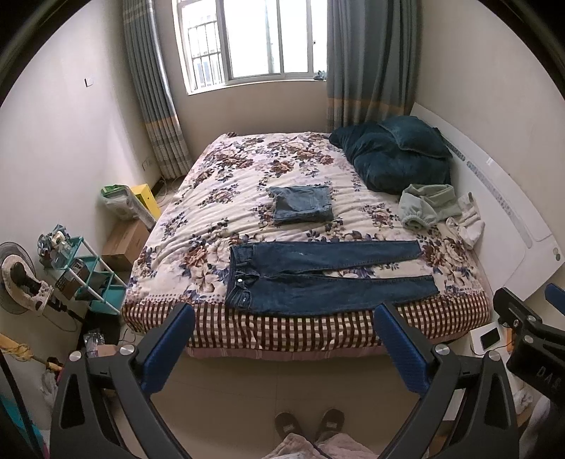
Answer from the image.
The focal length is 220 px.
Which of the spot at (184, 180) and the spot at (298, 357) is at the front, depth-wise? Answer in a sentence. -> Between the spot at (184, 180) and the spot at (298, 357), the one more in the foreground is the spot at (298, 357).
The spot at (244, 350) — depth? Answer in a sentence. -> The camera is separated from the spot at (244, 350) by 0.616 m.
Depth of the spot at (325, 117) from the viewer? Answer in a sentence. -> Along the camera's viewing axis, the spot at (325, 117) is 1.649 m out.
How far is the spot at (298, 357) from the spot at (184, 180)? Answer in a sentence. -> The vector from the spot at (298, 357) to the spot at (184, 180) has a length of 1.190 m.
